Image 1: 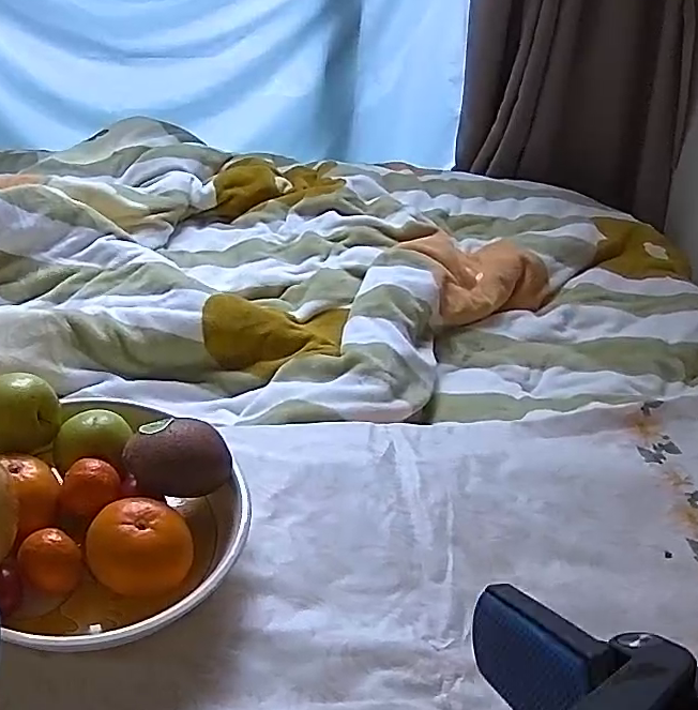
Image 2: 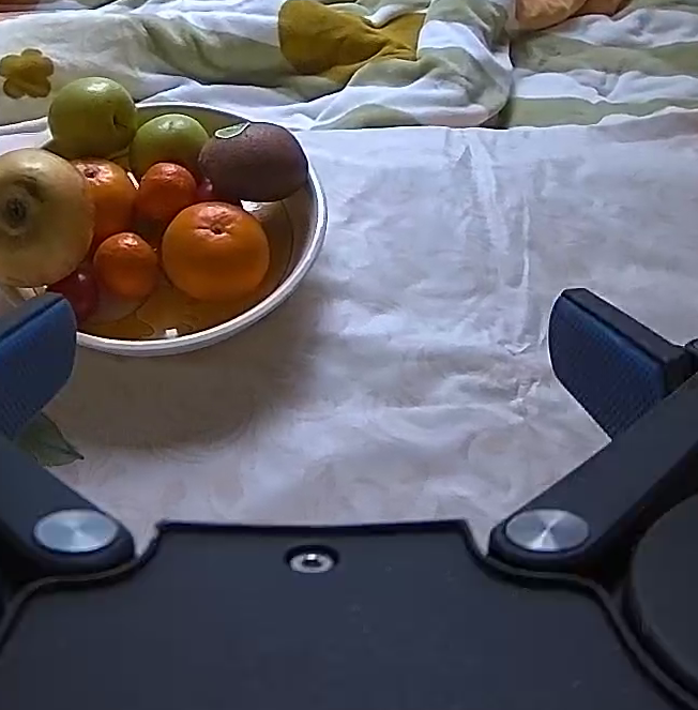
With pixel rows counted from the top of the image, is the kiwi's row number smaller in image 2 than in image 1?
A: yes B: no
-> A
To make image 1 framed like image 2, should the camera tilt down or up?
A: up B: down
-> B
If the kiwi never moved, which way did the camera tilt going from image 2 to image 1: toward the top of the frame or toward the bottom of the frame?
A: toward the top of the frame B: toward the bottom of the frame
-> A
